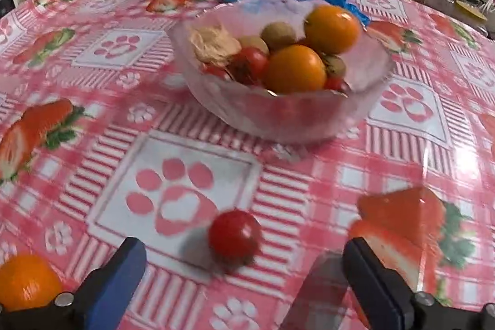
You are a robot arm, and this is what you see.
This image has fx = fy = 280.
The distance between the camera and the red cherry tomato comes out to 10.5 cm.
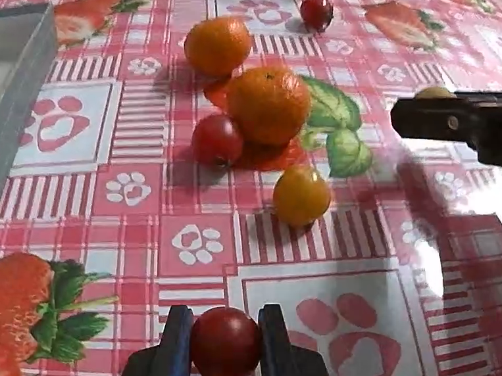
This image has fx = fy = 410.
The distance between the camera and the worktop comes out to 16.6 cm.
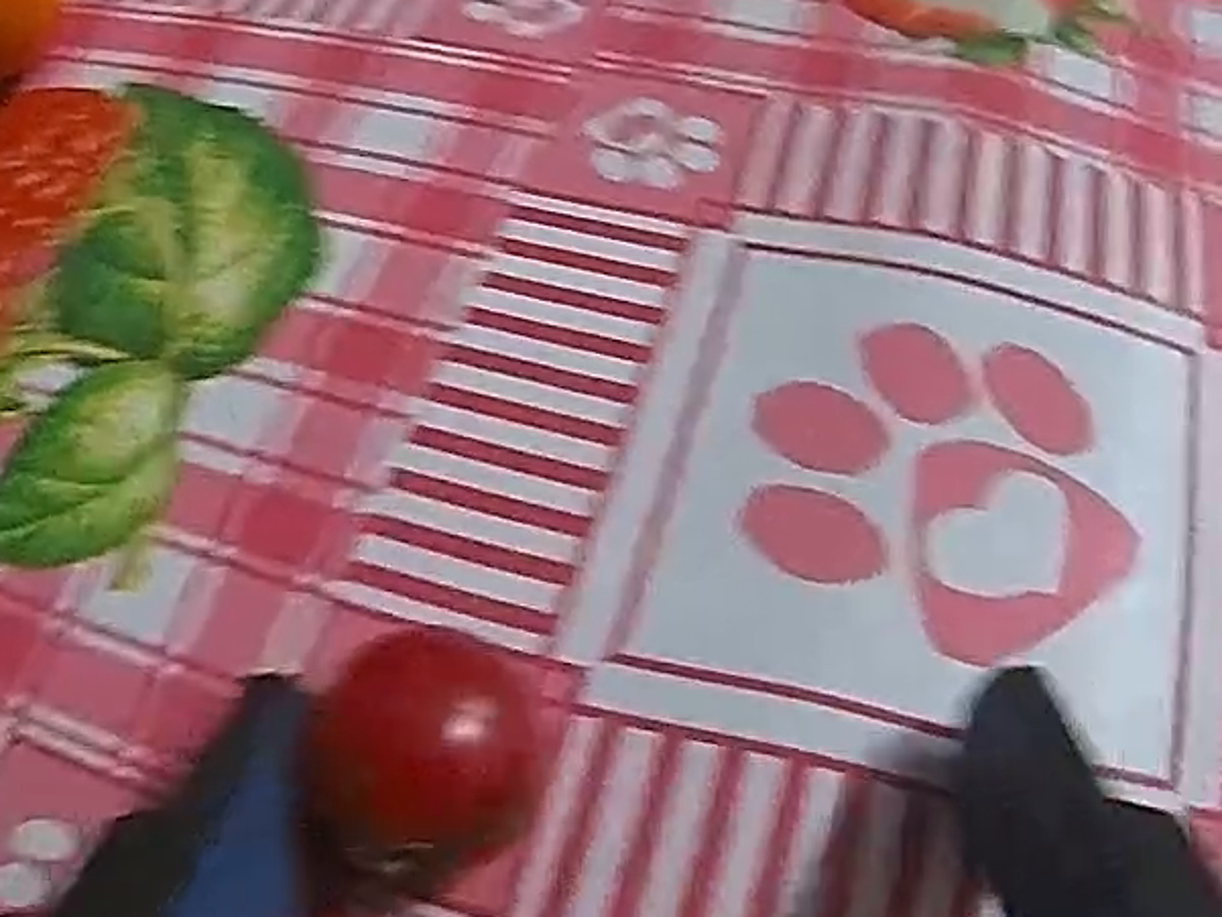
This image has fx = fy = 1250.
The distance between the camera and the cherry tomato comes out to 10.8 cm.
